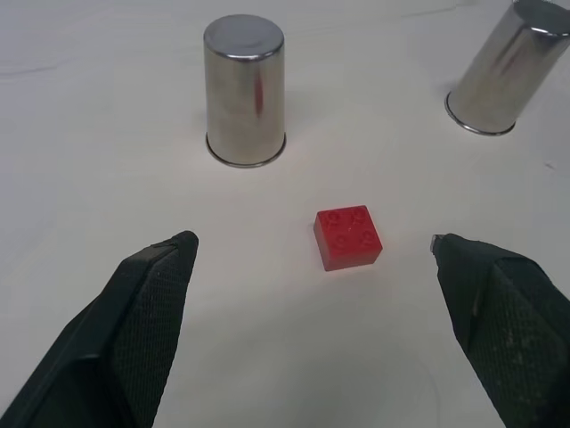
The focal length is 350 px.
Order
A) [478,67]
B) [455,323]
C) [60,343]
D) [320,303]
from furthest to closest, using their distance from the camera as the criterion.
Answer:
[478,67]
[320,303]
[455,323]
[60,343]

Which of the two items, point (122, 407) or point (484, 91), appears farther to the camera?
point (484, 91)

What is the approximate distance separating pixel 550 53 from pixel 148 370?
29.2cm

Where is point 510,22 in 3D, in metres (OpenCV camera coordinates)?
(0.150, -0.128, 0.230)

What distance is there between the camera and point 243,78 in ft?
0.663

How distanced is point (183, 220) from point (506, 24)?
251mm

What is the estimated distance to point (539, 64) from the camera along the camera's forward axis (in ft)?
0.770

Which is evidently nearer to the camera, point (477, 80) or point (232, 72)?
point (232, 72)

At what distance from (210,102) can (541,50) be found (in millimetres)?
218

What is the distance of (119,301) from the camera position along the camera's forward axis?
6.4 centimetres

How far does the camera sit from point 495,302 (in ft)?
0.232

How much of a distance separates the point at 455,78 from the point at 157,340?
1.112ft

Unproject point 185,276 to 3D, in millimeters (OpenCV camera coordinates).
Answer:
(-26, 16, 92)

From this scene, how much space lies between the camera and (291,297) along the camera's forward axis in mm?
196

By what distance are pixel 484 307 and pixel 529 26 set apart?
0.233 meters

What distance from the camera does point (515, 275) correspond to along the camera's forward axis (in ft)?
0.225

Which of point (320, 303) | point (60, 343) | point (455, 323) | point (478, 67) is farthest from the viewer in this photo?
point (478, 67)

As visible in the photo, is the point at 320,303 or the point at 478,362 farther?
the point at 320,303

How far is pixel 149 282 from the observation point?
0.069 m

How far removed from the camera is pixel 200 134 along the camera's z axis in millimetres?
263

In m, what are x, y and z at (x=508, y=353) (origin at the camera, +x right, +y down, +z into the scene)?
(0.043, 0.027, 0.067)

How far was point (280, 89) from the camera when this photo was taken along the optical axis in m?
0.222

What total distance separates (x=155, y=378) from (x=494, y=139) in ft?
0.982
